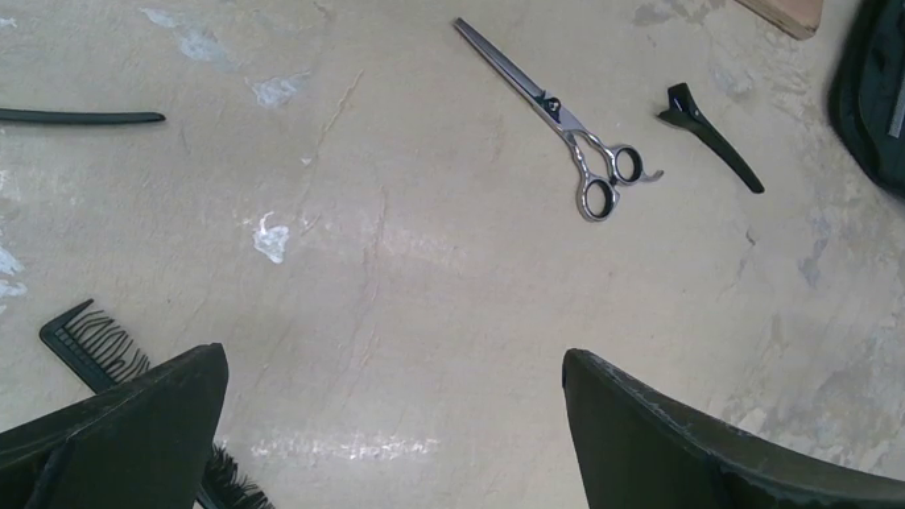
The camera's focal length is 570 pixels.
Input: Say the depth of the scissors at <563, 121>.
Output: 328mm.
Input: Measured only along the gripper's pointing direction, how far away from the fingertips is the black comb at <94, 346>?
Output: 50mm.
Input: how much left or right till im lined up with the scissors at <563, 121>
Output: 90mm to the right.
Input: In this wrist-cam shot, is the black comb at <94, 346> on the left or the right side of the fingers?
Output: Left.
